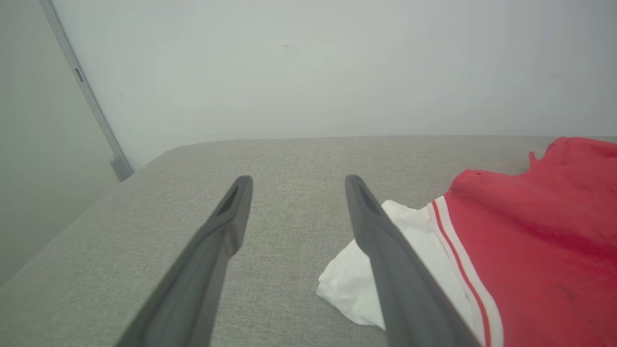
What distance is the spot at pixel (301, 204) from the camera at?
I'd say 11.6 inches.
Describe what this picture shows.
Two dark gripper fingers reach over a grey surface where a crumpled red and white piece of fabric lies at the right, with pale walls behind.
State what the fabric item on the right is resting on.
It is lying on a plain grey surface.
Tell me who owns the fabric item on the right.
Can't tell from the photo.
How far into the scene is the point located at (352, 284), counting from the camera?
It's about 7.8 inches away.
